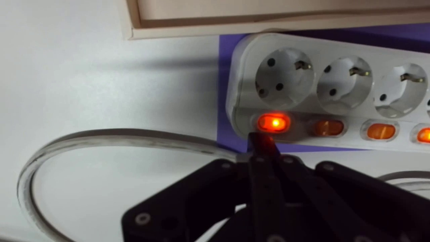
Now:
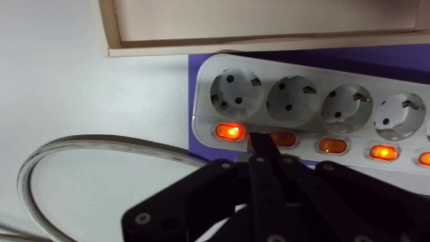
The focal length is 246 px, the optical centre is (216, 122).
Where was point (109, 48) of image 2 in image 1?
[132, 28]
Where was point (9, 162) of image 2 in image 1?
[6, 166]
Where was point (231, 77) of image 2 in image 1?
[272, 60]
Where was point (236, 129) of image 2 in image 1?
[281, 119]
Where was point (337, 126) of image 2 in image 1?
[383, 111]
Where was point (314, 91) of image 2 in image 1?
[365, 73]
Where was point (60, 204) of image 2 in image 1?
[69, 210]
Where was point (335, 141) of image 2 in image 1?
[384, 127]
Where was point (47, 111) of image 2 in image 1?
[52, 104]
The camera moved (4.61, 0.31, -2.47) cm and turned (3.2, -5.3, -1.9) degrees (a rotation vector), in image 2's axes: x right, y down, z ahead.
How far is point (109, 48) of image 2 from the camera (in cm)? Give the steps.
Same point in image 1: (132, 28)
Lens distortion: small
Corrected for the turn = (132, 28) rotated by (-3.2, 5.3, 1.9) degrees = (161, 43)
Disparity in x = 161 - 109 = 52 px
Pixels from centre = 161 - 216 = -55 px
Depth = (focal length × move right - pixels from centre × move ahead) / disparity = (246 × 4.61 - (-55) × (-2.47)) / 52 = (1134.06 - 135.85) / 52 = 998.21 / 52 = 19.2 cm
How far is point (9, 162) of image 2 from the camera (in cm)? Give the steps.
Same point in image 1: (6, 166)
Lens distortion: small
Corrected for the turn = (6, 166) rotated by (-3.2, 5.3, 1.9) degrees = (39, 170)
Disparity in x = 39 - 9 = 30 px
Pixels from centre = 39 - 216 = -177 px
Depth = (focal length × move right - pixels from centre × move ahead) / disparity = (246 × 4.61 - (-177) × (-2.47)) / 30 = (1134.06 - 437.19) / 30 = 696.87 / 30 = 23.2 cm
